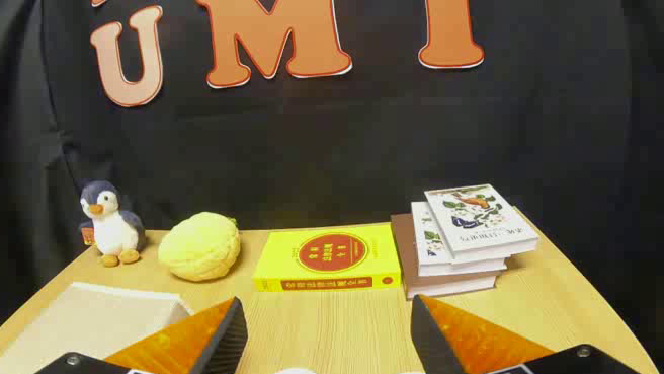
[request] How far is the toy penguin @ (x=110, y=222) from me, looking through this camera? (Unit: cm)
[reply] Looks like 64.7 centimetres.
[request] Give an estimate of the distance between the desk @ (x=346, y=331) and the toy penguin @ (x=110, y=222). (Unit: cm)
[reply] Roughly 58.8 centimetres.
[request] Report the depth value at the desk @ (x=346, y=331). (Unit: cm)
[reply] That's 44.7 centimetres.
[request] What distance is pixel (x=108, y=228) from the camera at? (Unit: cm)
[reply] 64.3 centimetres.
[request] For this image, determine the depth of pixel (x=470, y=343). (Unit: cm)
[reply] Estimated at 10.1 centimetres.
